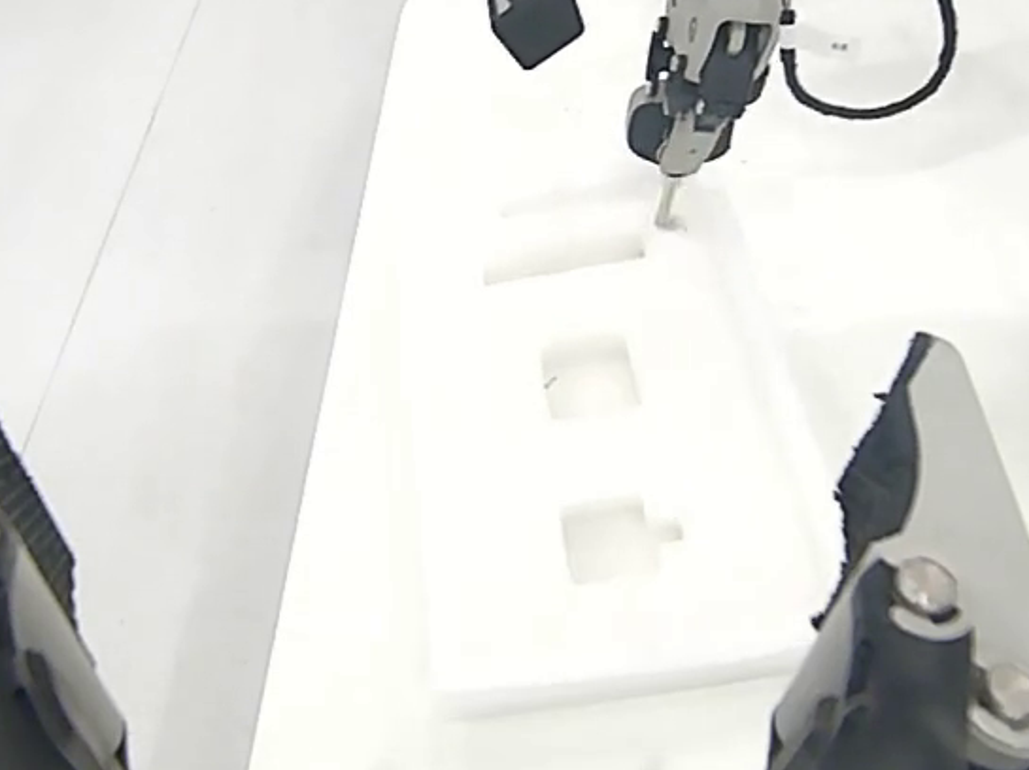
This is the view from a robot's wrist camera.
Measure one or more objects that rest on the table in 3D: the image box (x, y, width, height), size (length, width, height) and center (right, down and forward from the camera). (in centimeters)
white foam tray: [395, 159, 443, 551], [30.8, 20.1, 3.0], [4.0, 0.5, 50.1] cm

